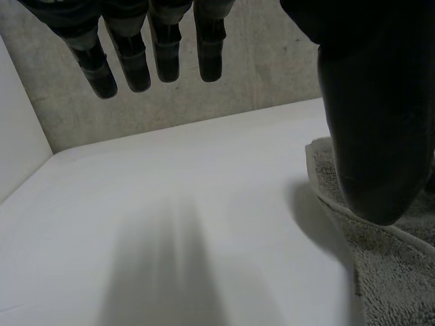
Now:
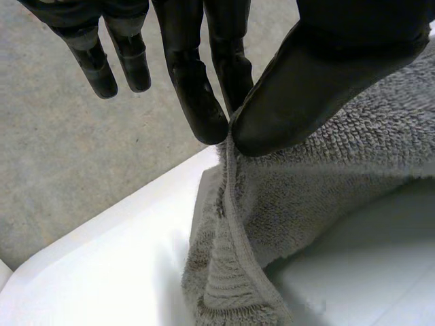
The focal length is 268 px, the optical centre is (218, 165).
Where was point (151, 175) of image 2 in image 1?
[178, 121]
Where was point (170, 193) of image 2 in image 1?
[187, 140]
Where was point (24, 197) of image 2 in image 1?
[77, 101]
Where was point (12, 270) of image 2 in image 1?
[53, 153]
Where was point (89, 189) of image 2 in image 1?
[126, 113]
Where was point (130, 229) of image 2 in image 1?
[148, 155]
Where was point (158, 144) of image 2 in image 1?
[192, 97]
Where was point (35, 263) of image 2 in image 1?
[70, 154]
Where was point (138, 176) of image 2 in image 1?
[167, 117]
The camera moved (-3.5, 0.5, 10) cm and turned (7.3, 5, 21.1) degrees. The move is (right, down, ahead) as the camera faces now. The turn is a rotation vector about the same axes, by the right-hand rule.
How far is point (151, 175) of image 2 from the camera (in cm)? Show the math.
Same point in image 1: (178, 121)
Lens distortion: small
Without the rotation = (178, 121) rotated by (-7.3, -5, -21.1) degrees = (148, 176)
Disparity in x = 148 − 151 = -3 px, too small to triangulate
Depth ≈ 63.2 cm
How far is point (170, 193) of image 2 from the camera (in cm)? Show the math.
Same point in image 1: (187, 140)
Lens distortion: small
Without the rotation = (187, 140) rotated by (-7.3, -5, -21.1) degrees = (163, 191)
Disparity in x = 163 − 170 = -7 px, too small to triangulate
Depth ≈ 49.6 cm
